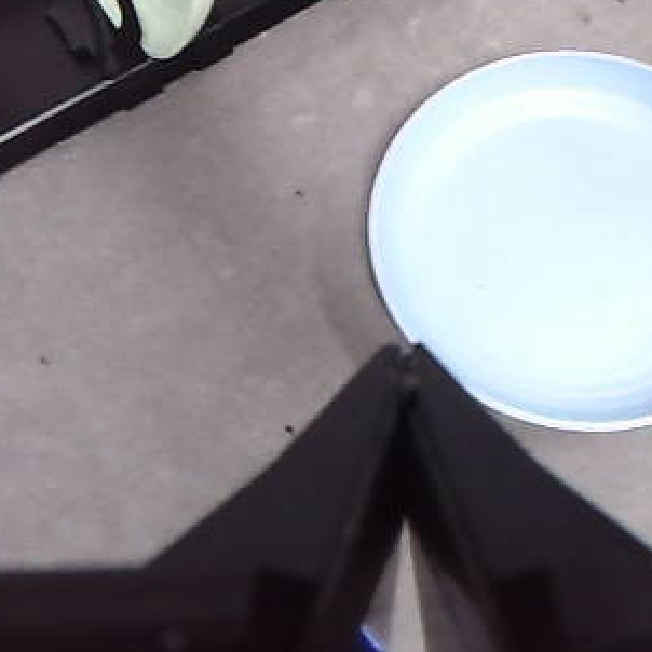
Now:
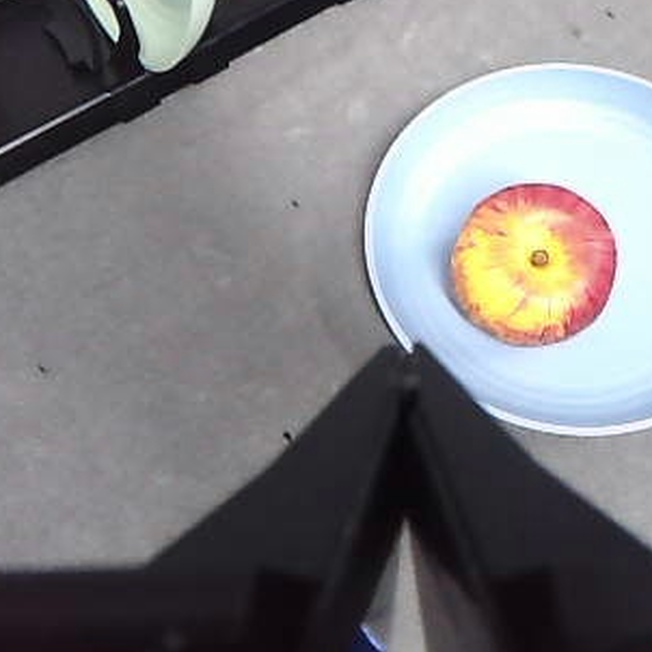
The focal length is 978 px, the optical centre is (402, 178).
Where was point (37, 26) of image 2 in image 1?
[38, 11]
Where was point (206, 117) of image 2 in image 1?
[209, 105]
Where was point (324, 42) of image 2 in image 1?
[329, 27]
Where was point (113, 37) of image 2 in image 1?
[115, 23]
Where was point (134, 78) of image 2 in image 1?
[137, 65]
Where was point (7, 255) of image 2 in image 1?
[8, 245]
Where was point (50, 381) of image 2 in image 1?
[51, 372]
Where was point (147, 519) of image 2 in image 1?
[148, 512]
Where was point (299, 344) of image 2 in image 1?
[301, 336]
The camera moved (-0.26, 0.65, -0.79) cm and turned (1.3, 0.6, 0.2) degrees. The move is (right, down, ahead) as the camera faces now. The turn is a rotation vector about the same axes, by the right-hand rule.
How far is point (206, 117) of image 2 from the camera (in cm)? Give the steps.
Match in image 1: (209, 105)
Lens distortion: small
With the camera's turn undone = (209, 105) rotated by (-1.3, -0.6, -0.2) degrees = (198, 128)
Disparity in y = 128 - 117 = 11 px
Pixels from centre = 128 - 178 = -50 px
Depth = (focal length · move down - pixels from centre · move ahead) / disparity = (978 · 0.65 - (-50) · (-0.79)) / 11 = (635.7 - 39.5) / 11 = 596.2 / 11 = 54.2 cm
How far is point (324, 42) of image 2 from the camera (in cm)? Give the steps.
Match in image 1: (329, 27)
Lens distortion: small
With the camera's turn undone = (329, 27) rotated by (-1.3, -0.6, -0.2) degrees = (318, 50)
Disparity in y = 50 - 42 = 8 px, too small to triangulate
Estimated depth ≈ 56.6 cm
